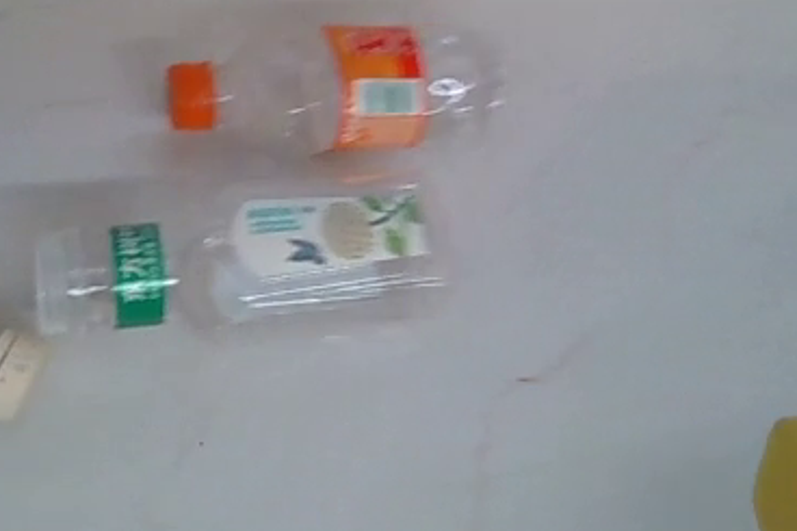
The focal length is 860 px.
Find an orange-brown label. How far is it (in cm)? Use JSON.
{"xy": [382, 72], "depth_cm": 38.1}
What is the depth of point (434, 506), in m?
0.35
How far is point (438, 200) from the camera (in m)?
0.42
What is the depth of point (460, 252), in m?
0.41
